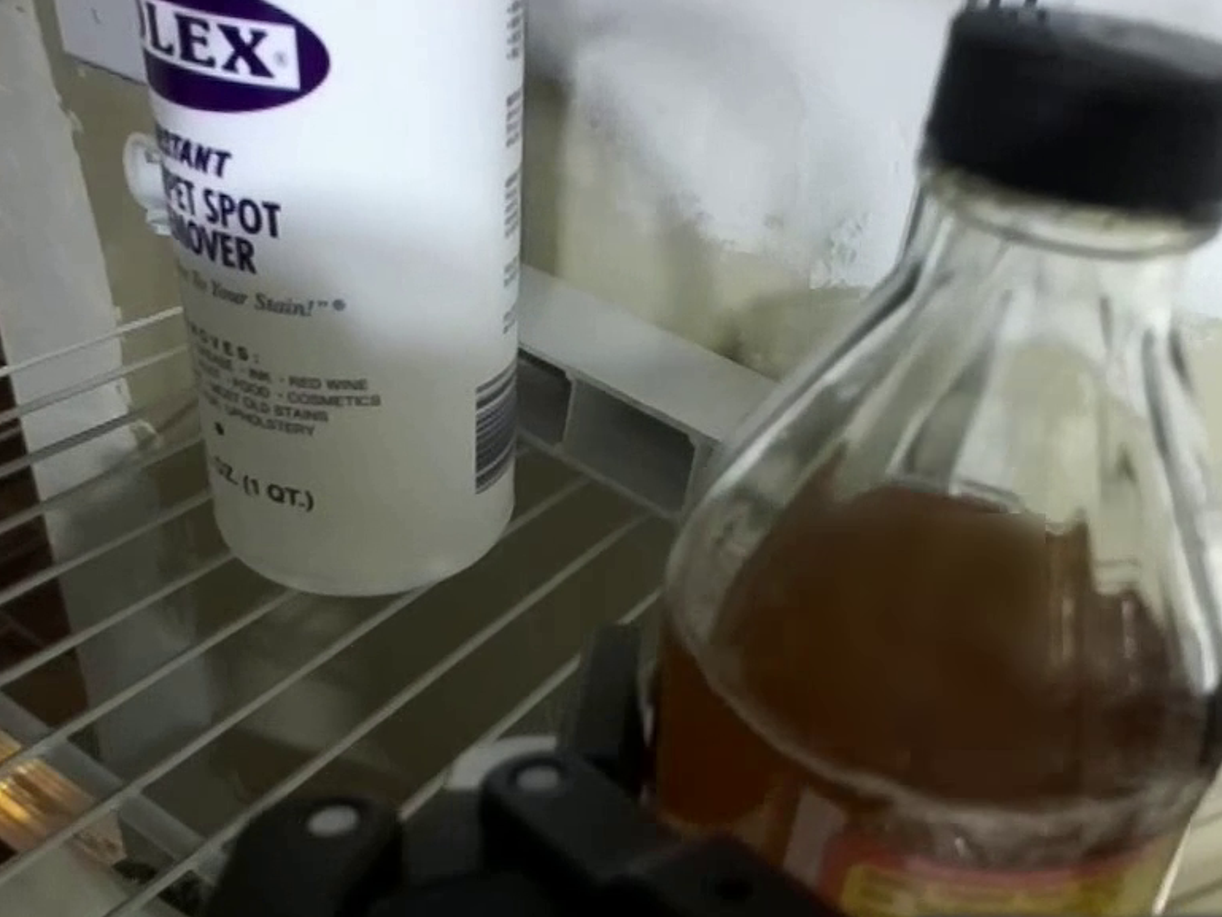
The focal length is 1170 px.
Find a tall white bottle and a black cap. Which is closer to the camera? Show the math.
Tall white bottle: pixel (351, 299), depth ≈ 25.6 cm
Black cap: pixel (1094, 118), depth ≈ 10.6 cm
Compare the depths: 10.6 < 25.6
Closer to the camera: black cap
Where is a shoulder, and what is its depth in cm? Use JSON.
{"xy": [925, 426], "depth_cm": 12.6}
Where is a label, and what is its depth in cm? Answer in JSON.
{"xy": [987, 887], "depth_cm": 12.5}
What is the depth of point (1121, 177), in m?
0.11
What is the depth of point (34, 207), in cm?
65.2
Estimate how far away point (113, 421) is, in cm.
70.3
